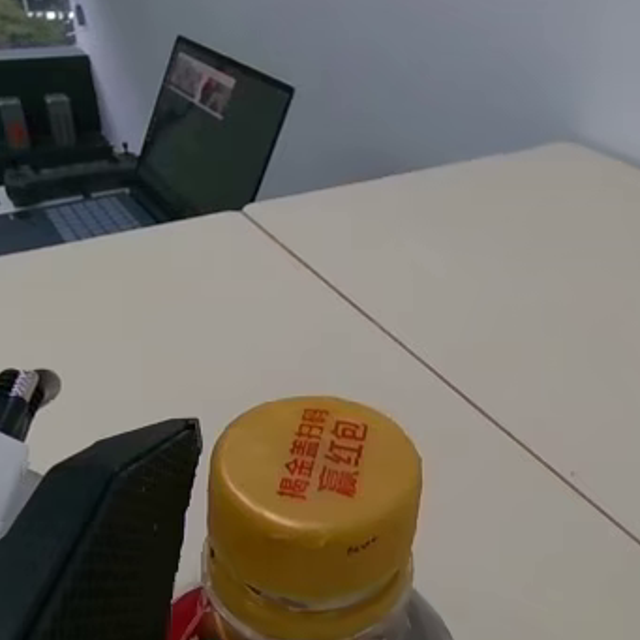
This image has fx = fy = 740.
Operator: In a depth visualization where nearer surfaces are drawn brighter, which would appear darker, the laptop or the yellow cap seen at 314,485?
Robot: the laptop
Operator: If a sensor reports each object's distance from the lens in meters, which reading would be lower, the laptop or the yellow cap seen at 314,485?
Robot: the yellow cap
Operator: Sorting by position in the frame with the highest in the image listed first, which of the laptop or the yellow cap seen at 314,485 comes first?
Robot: the laptop
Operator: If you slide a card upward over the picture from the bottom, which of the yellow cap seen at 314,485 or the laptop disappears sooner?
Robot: the yellow cap
